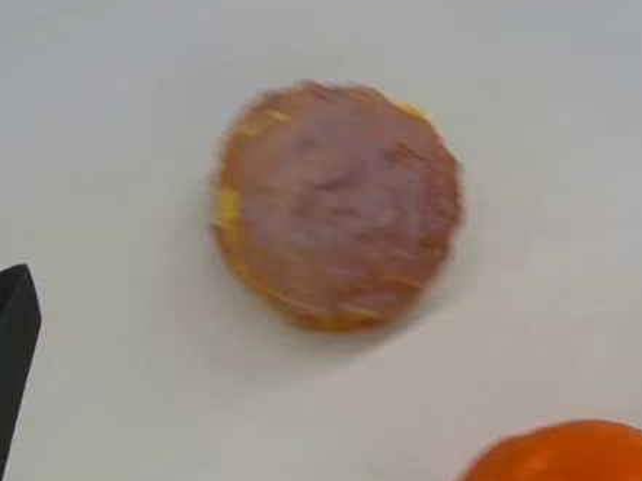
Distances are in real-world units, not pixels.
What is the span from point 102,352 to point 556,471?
15.1cm

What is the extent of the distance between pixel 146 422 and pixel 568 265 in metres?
0.146

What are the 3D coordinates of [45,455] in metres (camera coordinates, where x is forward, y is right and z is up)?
(0.287, -0.086, -0.067)

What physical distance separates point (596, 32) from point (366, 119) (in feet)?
0.401

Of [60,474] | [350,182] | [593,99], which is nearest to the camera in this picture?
[350,182]

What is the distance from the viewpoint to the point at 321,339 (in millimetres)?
300

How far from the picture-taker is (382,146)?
263 mm

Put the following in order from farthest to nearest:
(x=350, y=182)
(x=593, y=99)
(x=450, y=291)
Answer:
1. (x=593, y=99)
2. (x=450, y=291)
3. (x=350, y=182)

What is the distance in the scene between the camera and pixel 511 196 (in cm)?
31.9

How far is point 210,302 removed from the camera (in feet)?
1.003

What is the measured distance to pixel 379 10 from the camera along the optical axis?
1.140 feet

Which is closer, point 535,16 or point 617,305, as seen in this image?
point 617,305

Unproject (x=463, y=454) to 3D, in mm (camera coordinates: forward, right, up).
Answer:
(286, 44, -67)

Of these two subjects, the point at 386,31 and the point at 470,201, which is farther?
the point at 386,31

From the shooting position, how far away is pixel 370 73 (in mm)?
338

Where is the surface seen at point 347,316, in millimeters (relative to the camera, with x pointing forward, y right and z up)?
(284, 8, -23)

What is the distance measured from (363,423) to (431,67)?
0.130m

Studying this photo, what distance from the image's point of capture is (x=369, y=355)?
0.979 ft

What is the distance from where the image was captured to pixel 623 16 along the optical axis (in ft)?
1.136

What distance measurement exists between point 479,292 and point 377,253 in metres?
0.060

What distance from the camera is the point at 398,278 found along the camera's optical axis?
0.884ft

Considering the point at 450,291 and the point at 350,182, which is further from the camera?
the point at 450,291

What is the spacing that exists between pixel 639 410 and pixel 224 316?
5.32 inches
